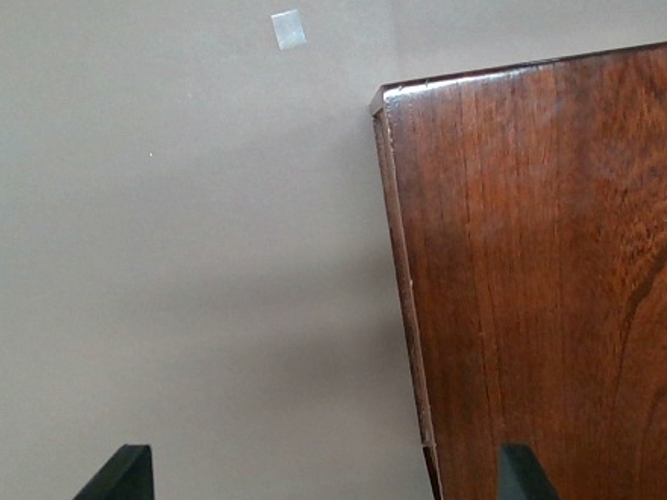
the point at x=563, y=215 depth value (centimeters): 33.2
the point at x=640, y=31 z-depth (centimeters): 50.9
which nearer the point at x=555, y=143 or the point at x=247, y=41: point at x=555, y=143
